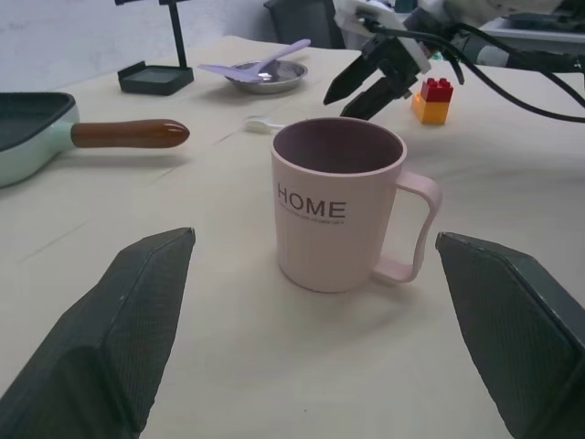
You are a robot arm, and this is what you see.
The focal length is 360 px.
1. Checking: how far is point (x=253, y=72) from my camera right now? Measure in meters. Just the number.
0.569
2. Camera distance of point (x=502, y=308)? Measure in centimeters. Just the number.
7.1
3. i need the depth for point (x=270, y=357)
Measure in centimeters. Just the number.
21.1
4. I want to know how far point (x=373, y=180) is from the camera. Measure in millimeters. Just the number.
196
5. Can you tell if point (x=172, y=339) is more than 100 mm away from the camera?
No.
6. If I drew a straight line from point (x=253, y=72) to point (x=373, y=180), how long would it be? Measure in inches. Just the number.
17.4
